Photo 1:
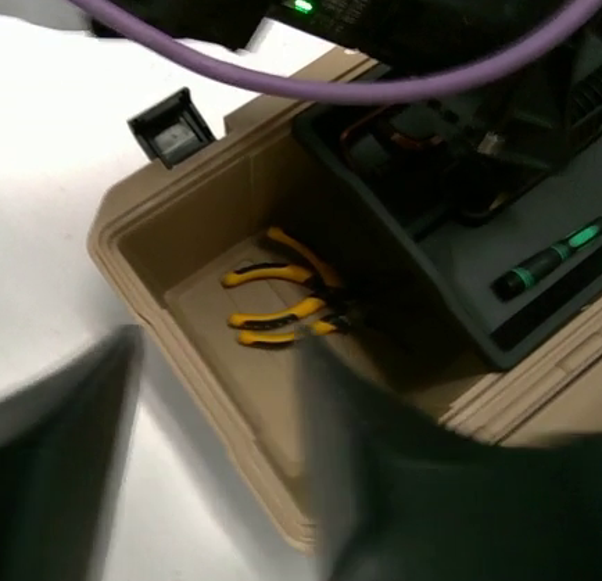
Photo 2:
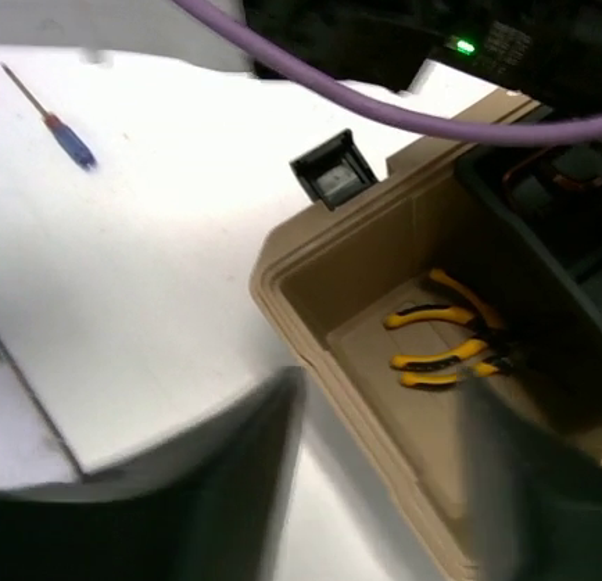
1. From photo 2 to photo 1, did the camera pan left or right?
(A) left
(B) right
B
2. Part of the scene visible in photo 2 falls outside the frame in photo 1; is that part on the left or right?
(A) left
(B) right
A
